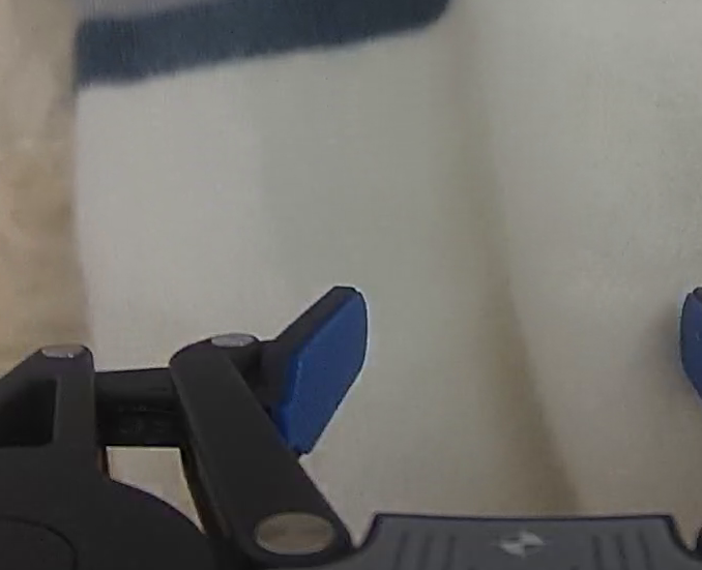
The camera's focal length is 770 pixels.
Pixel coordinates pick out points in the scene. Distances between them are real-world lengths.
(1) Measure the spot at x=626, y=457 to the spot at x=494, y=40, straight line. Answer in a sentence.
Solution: Measured in 3D, the distance from the spot at x=626, y=457 to the spot at x=494, y=40 is 12.7 cm.
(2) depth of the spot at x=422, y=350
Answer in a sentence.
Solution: The image puts the spot at x=422, y=350 at a depth of 20.9 cm.
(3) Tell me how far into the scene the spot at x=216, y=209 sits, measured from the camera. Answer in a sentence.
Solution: Along the camera's viewing axis, the spot at x=216, y=209 is 23.2 cm out.
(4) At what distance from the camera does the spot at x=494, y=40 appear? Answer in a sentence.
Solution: The distance between the lens and the spot at x=494, y=40 is 22.1 cm.
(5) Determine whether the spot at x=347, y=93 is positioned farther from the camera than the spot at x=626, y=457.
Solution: Yes
